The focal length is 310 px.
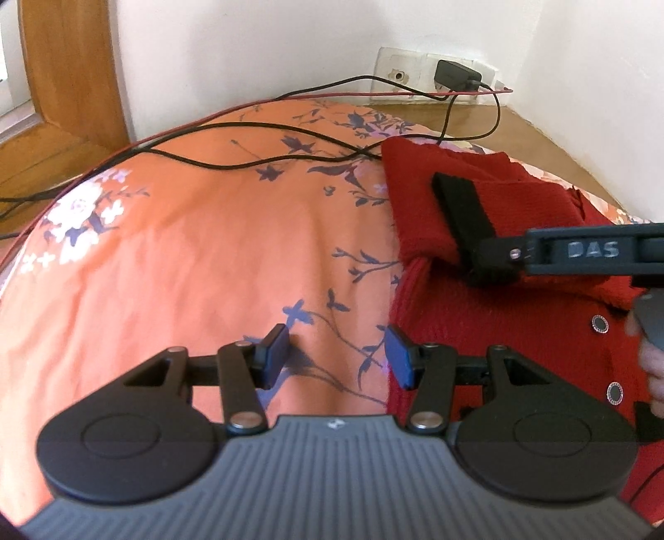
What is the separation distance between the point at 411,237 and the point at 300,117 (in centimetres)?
20.3

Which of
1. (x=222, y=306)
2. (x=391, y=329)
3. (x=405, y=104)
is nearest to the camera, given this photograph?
(x=391, y=329)

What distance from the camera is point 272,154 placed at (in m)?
0.286

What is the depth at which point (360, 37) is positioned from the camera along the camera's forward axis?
13.21 inches

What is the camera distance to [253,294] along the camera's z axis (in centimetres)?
19.4

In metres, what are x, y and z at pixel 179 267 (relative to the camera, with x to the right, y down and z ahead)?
(-0.112, 0.007, 0.198)

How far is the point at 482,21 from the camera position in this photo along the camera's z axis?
0.385m

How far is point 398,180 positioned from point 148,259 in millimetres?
214

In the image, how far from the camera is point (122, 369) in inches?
5.72

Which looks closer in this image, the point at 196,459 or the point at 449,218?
the point at 196,459

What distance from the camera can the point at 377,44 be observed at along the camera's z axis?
0.355 m

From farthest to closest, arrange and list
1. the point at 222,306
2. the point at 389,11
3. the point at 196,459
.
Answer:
1. the point at 389,11
2. the point at 222,306
3. the point at 196,459

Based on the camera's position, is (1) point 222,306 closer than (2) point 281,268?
Yes

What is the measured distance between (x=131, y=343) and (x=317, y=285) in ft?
0.419

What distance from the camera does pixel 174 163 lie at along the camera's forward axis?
251 millimetres

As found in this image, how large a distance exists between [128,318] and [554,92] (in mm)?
805

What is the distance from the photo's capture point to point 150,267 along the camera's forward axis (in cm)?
19.4

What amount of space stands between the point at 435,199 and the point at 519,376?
18.3 cm

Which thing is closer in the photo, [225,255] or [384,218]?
[225,255]

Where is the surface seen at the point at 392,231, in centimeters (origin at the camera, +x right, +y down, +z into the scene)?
(4.6, -2.1, 25.4)

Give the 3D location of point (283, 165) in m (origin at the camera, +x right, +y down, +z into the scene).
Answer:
(-0.051, -0.087, 0.280)

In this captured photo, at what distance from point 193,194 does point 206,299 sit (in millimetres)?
103

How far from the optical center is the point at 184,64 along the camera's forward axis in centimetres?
25.4
